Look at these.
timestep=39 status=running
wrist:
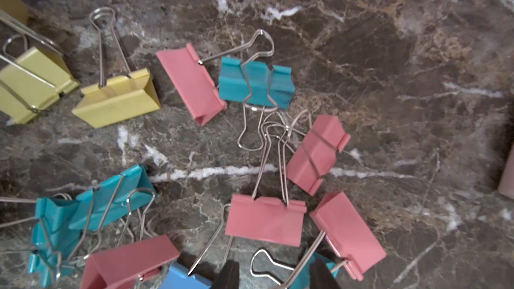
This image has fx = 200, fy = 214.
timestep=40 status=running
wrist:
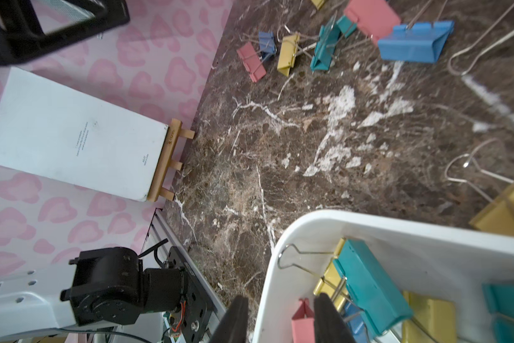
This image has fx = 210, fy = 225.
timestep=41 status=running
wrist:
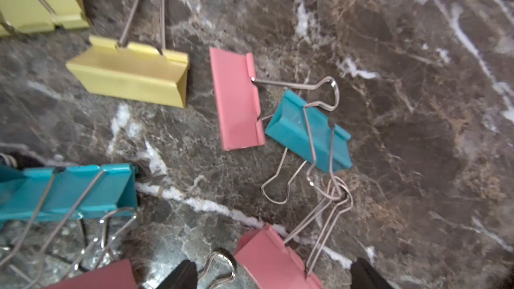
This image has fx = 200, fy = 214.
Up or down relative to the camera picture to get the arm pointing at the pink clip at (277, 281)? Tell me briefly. Move down in the image.
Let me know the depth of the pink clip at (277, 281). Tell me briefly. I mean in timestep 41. Close to 11 cm.
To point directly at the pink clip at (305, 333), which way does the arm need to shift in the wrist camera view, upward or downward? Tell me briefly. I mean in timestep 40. It's down.
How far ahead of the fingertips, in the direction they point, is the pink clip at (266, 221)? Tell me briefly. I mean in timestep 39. Approx. 4 cm.
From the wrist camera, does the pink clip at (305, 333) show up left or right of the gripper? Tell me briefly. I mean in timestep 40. Right for the pink clip at (305, 333).
